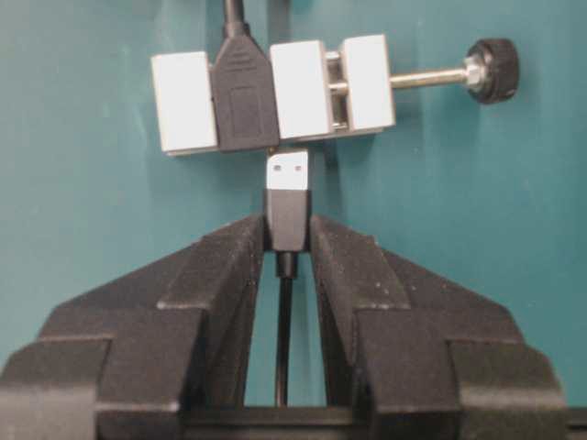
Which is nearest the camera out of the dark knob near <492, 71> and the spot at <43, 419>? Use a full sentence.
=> Of the dark knob near <492, 71> and the spot at <43, 419>, nearest the camera position is the spot at <43, 419>.
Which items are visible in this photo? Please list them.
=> Gripper fingers, black connectors, cables, white blocks, metal screw, dark knob
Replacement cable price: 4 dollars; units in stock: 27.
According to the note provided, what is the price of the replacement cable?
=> The replacement cable is priced at 4 dollars.
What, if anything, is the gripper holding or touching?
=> A black cable connector with a whitish tip
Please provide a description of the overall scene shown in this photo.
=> Two dark gripper fingers hold a black cable connector with a whitish tip above a teal surface. Beyond it, another black connector with a cable is held between white blocks, and a metal screw with a dark knob extends to the right.
